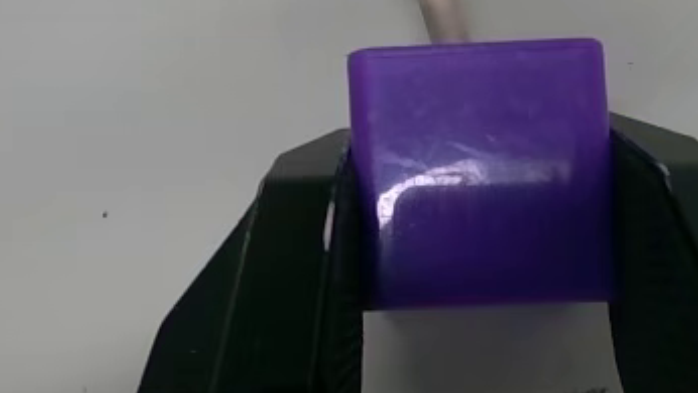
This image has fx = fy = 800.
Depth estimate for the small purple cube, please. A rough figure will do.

0.08m

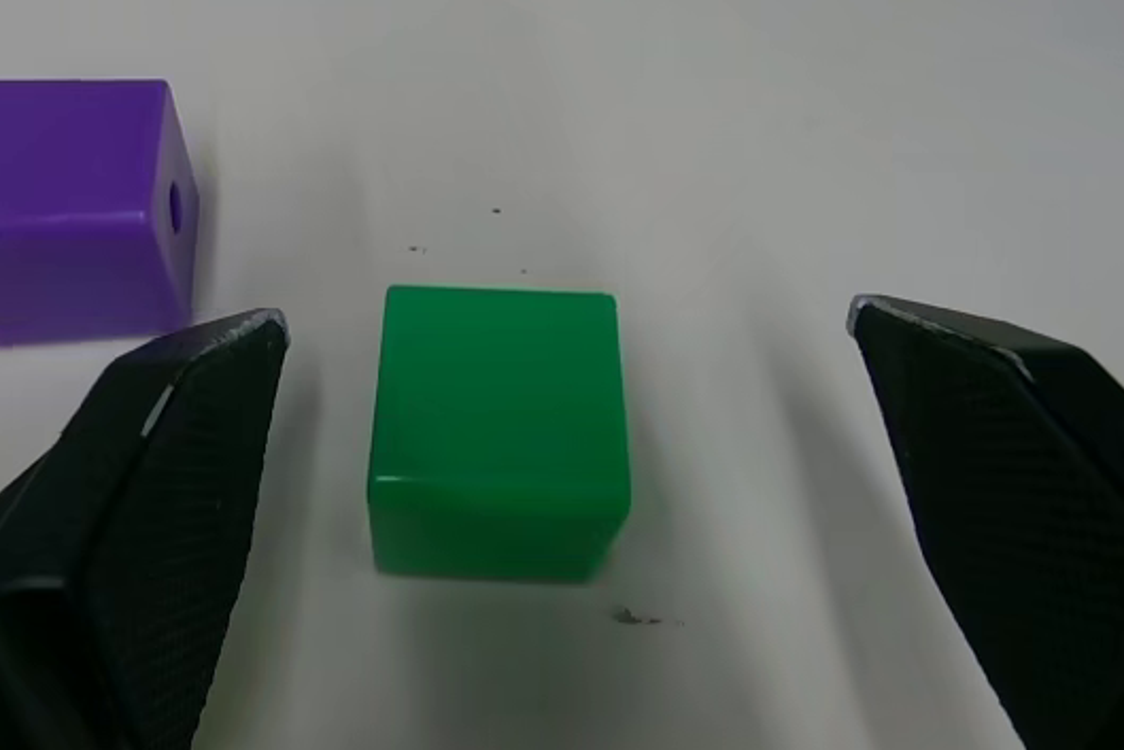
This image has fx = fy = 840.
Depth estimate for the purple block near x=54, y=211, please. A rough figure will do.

0.11m

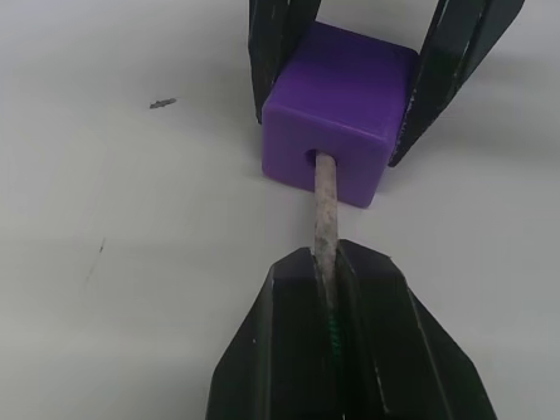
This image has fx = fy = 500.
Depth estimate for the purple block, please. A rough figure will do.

0.11m

